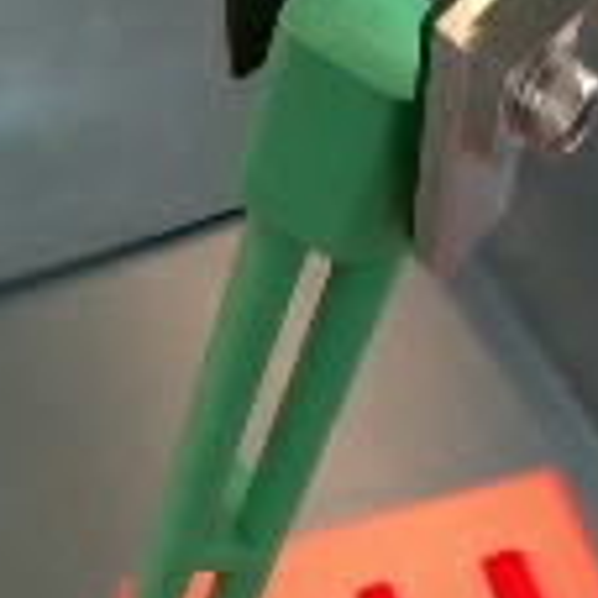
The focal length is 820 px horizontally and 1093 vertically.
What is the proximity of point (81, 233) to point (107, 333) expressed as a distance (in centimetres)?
5.2

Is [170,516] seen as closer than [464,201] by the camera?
No

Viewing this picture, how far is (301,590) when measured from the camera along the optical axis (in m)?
0.367

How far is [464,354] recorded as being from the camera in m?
0.535

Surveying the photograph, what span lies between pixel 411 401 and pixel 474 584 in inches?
5.13

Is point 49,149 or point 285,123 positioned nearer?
point 285,123

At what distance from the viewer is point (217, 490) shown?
0.170m

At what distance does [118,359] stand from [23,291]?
66 mm

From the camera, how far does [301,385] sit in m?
0.164

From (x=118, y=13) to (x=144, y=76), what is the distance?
0.033m

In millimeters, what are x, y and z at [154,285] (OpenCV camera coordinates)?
(-89, -6, 508)

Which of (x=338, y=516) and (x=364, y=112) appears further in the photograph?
(x=338, y=516)

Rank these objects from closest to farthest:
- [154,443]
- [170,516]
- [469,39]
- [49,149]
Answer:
[469,39] < [170,516] < [154,443] < [49,149]

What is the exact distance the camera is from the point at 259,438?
0.467 metres

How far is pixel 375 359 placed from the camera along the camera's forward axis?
0.516 metres

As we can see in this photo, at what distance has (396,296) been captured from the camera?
0.549 metres

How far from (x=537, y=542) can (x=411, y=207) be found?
31.3cm

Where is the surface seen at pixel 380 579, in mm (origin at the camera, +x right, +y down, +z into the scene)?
(38, 97, 379)

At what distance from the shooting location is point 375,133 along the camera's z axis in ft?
0.407

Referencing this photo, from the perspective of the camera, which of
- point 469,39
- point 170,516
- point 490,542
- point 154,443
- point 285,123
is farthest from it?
point 154,443

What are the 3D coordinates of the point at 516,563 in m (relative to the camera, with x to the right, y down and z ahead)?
(0.108, 0.099, 0.405)

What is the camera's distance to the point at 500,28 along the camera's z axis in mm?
103

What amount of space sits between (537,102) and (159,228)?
439 mm
